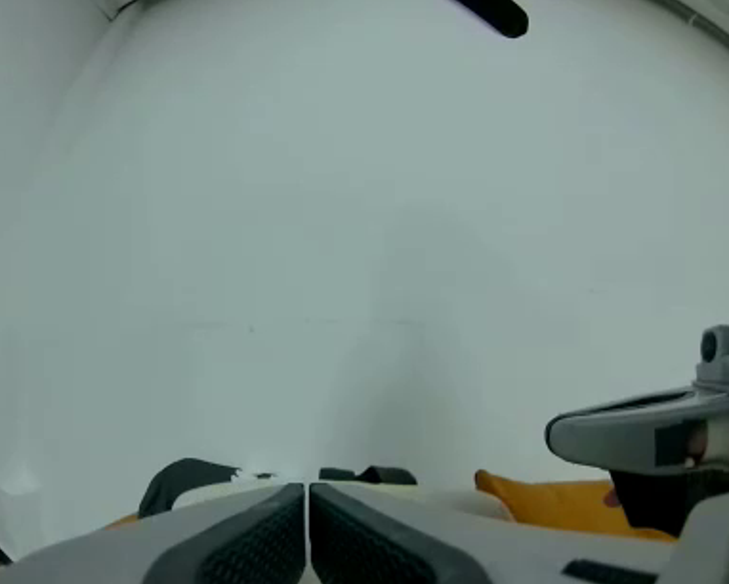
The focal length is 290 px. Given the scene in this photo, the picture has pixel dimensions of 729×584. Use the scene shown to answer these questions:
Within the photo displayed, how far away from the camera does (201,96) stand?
2.273 feet

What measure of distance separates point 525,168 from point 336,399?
61.0 cm

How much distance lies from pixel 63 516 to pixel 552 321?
1259 millimetres

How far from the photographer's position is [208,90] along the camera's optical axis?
69.7 centimetres

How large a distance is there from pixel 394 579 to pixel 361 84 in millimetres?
850

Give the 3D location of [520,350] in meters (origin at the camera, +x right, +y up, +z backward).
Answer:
(0.279, -0.094, -0.493)

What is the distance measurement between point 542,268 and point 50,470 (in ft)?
4.199

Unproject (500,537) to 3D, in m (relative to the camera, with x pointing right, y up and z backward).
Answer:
(0.041, -0.063, -0.060)

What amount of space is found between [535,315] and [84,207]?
1153 millimetres

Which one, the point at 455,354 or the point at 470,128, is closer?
the point at 455,354

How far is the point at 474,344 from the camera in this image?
49.6 cm

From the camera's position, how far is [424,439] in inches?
17.80

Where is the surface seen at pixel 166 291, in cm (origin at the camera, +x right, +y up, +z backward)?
(-41.9, 1.6, -53.2)

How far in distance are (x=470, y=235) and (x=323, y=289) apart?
0.293 metres

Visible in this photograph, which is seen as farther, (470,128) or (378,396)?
(470,128)

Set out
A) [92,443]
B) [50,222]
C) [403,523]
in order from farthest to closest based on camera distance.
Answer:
[50,222] > [92,443] > [403,523]

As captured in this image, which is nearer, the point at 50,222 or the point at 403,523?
the point at 403,523

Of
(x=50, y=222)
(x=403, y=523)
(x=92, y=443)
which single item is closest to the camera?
(x=403, y=523)

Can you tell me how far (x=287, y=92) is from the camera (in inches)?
26.40

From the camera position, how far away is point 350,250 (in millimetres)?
547

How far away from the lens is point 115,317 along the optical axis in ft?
1.691

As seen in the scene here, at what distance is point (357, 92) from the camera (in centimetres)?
66.0

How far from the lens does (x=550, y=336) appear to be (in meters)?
0.498
